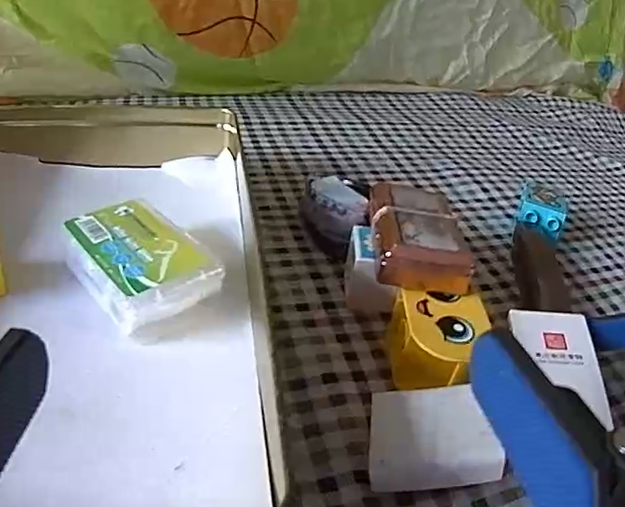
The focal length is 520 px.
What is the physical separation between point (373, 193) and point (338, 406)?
114 mm

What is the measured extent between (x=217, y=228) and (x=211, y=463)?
151 millimetres

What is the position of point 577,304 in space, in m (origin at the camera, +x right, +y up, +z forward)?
(0.160, -0.034, 0.279)

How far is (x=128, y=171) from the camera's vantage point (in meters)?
0.336

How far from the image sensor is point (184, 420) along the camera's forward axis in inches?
7.16

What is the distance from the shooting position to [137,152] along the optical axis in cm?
33.3

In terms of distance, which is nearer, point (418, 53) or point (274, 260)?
point (274, 260)

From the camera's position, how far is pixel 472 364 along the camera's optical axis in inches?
4.54

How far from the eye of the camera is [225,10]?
1.383 ft

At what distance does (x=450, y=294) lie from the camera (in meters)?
0.225

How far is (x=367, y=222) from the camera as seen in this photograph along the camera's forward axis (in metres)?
0.277

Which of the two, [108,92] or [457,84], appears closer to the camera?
[108,92]

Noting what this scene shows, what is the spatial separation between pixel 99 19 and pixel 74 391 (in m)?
0.347

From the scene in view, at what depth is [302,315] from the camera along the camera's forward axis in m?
0.248

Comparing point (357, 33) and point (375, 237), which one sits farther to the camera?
point (357, 33)

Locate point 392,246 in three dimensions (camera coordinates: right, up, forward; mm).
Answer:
(34, 3, 217)

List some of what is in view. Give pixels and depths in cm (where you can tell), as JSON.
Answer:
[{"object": "checked-cloth tabletop", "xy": [440, 133], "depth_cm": 48.0}, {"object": "glossy green packet", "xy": [141, 263], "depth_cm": 21.6}, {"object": "rectangular gold metal tin", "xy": [264, 361]}]

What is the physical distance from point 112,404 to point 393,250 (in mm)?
130
